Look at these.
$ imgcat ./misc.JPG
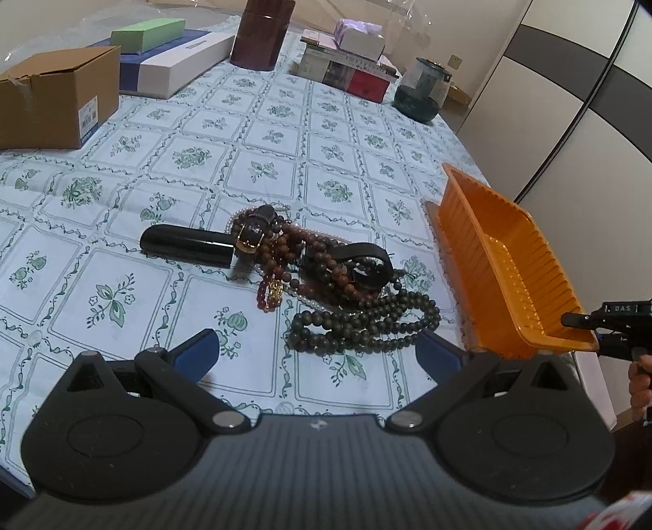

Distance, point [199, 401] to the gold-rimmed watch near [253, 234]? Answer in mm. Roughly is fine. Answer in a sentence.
The distance separating point [199, 401] and the gold-rimmed watch near [253, 234] is roughly 149 mm.
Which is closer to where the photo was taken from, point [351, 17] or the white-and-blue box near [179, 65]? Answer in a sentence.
When point [351, 17] and the white-and-blue box near [179, 65] are compared by distance to the camera, the closer is the white-and-blue box near [179, 65].
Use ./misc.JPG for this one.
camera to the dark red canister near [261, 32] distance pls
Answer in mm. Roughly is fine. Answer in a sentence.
Relative to the camera, the dark red canister near [261, 32] sits at a depth of 520 mm.
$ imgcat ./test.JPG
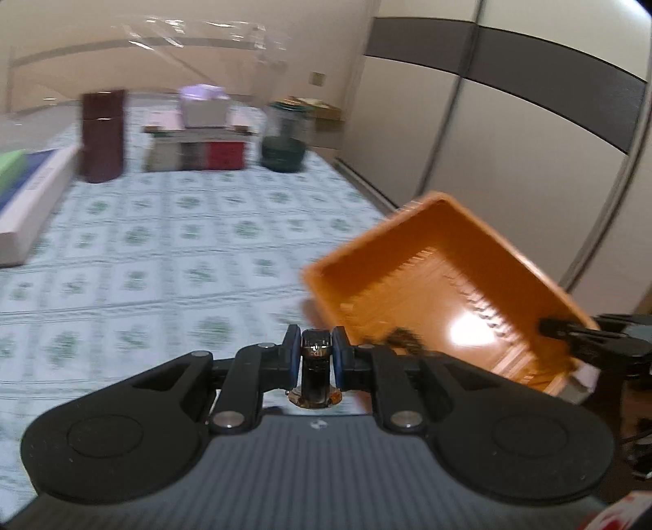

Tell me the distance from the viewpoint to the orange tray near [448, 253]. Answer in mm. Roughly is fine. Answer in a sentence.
The z-distance from the camera to the orange tray near [448, 253] is 367 mm.
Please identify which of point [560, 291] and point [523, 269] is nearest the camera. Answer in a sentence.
Comparing point [560, 291] and point [523, 269], the smaller distance from the camera belongs to point [560, 291].
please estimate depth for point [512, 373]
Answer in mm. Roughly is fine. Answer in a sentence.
Point [512, 373] has a depth from the camera of 254 mm.
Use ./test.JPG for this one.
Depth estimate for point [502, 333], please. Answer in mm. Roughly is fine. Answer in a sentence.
Looking through the camera, point [502, 333] is about 286 mm away.
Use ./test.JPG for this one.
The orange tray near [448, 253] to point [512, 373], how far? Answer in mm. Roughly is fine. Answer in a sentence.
Going straight from the orange tray near [448, 253] to point [512, 373] covers 173 mm.
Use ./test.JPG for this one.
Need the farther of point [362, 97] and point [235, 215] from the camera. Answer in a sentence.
Seen from the camera, of point [362, 97] and point [235, 215] the further one is point [362, 97].
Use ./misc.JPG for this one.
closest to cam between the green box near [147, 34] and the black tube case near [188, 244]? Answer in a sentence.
For the green box near [147, 34] versus the black tube case near [188, 244], closer to the camera is the black tube case.
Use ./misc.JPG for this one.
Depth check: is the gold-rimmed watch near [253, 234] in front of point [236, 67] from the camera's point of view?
yes
